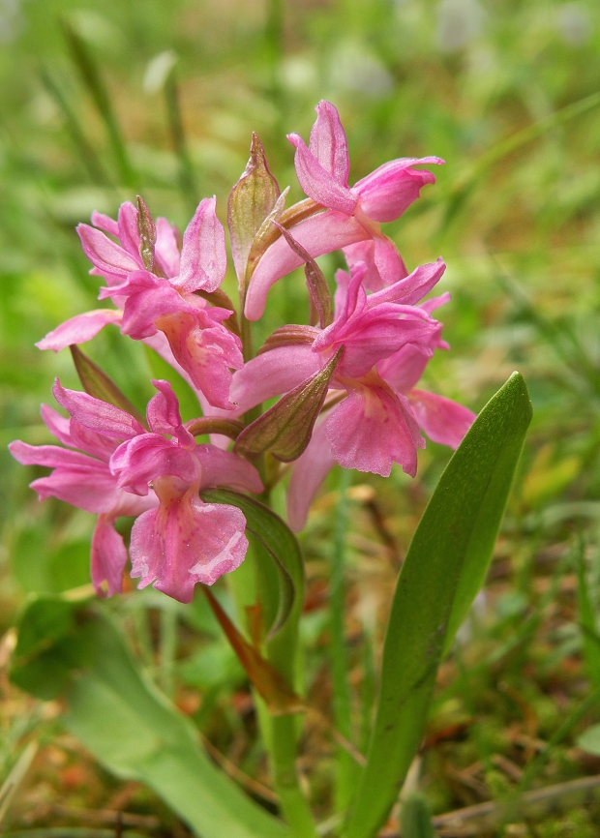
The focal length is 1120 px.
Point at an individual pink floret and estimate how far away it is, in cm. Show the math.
Location: (146, 491)
Opposite edges: (45, 409), (233, 568)
Size in the image = √((233 − 45)² + (568 − 409)²) = 246 px
Actual size ≈ 2.2 cm
Distance = focal length × actual size ÷ size in the image = 1120 × 2.2 ÷ 246 = 10.0 cm
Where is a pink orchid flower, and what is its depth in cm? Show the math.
Location: (365, 381)
Opposite edges: (291, 523), (438, 259)
Size in the image = √((438 − 291)² + (523 − 259)²) = 302 px
Actual size ≈ 2.8 cm
Distance = focal length × actual size ÷ size in the image = 1120 × 2.8 ÷ 302 = 10.4 cm
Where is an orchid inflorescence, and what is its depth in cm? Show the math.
Location: (230, 380)
Opposite edges: (91, 570), (424, 160)
Size in the image = √((424 − 91)² + (570 − 160)²) = 528 px
Actual size ≈ 4.9 cm
Distance = focal length × actual size ÷ size in the image = 1120 × 4.9 ÷ 528 = 10.4 cm
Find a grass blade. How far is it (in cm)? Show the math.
Location: (101, 100)
Opposite edges: (68, 20), (134, 185)
Size in the image = √((134 − 68)² + (185 − 20)²) = 178 px
Actual size ≈ 2.7 cm
Distance = focal length × actual size ÷ size in the image = 1120 × 2.7 ÷ 178 = 17.0 cm
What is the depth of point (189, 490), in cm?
10.3
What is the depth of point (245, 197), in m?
0.11
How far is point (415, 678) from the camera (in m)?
0.12
